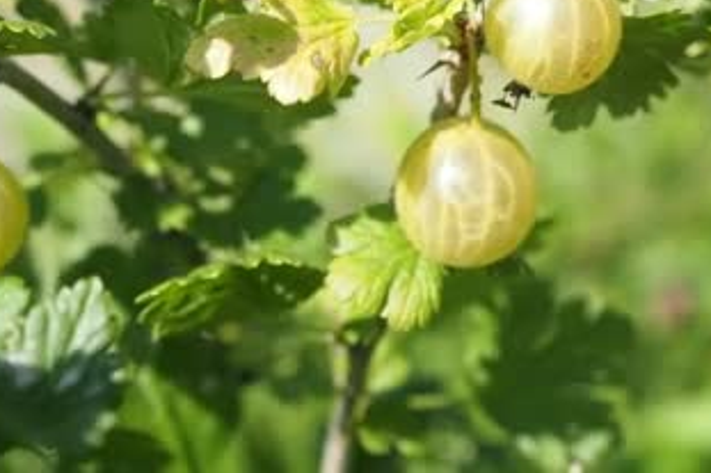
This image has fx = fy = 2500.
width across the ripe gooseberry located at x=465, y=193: 1.6 centimetres
